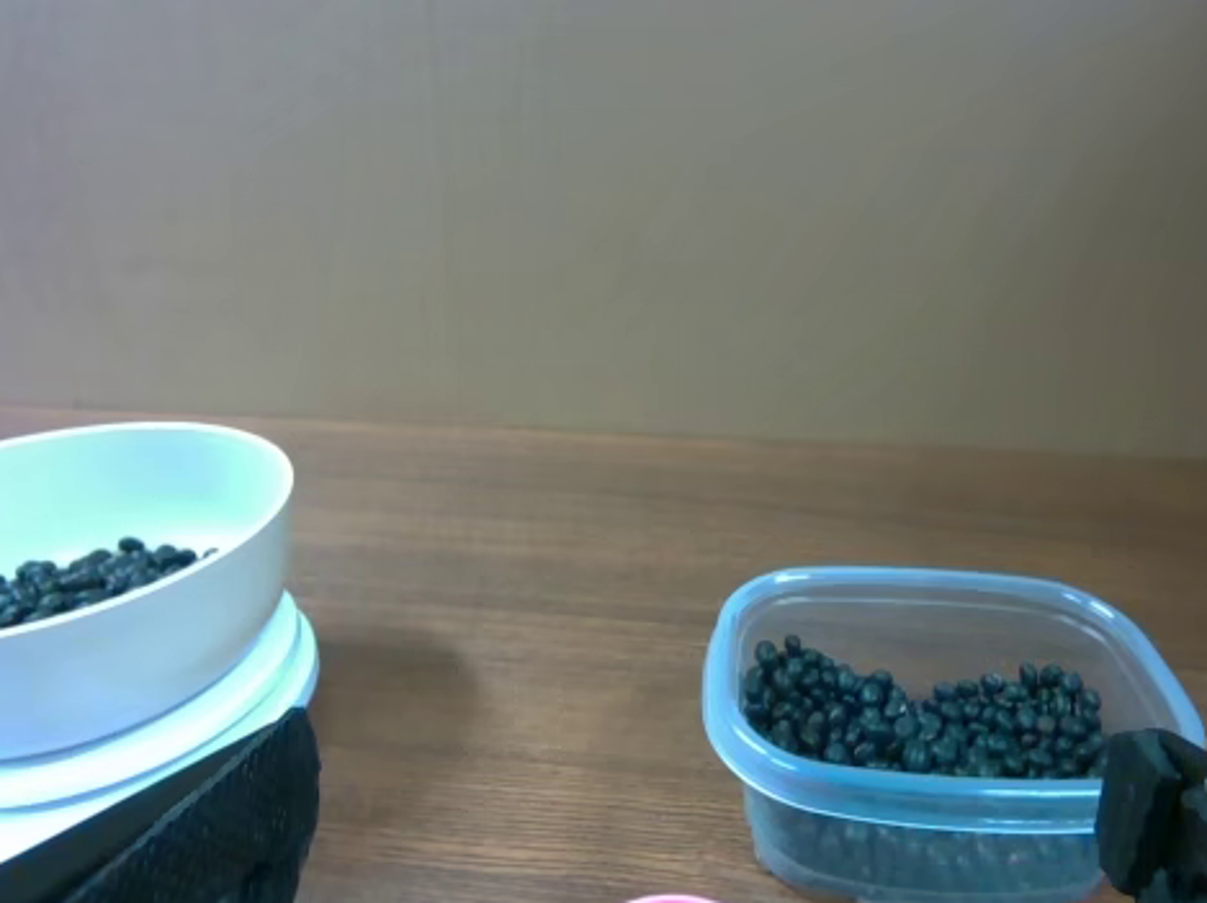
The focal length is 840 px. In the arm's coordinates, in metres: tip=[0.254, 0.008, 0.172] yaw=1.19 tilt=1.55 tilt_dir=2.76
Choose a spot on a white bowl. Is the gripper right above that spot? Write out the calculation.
White bowl: at (24, 690)
Where the gripper would land: below the image
Error right in the image ≈ -0.212 m
Error up in the image ≈ 0.126 m
Image right, in the arm's axes = (cos(yaw), sin(yaw)) = (cos(1.19), sin(1.19)) = (0.372, 0.928)
Image up, in the arm's axes = (-sin(yaw), cos(yaw)) = (-0.928, 0.372)
Move = error right × image right + error up × image up = -0.212 × (0.372, 0.928) + 0.126 × (-0.928, 0.372) = (-0.196, -0.150) m
Goal = tip + move = (0.254, 0.008) + (-0.196, -0.150) = (0.058, -0.142) m
Distance to move = √((-0.196)² + (-0.150)²) = 0.247 m
Lined up (within 0.02 m)? 0.247 ≥ 0.02, so no
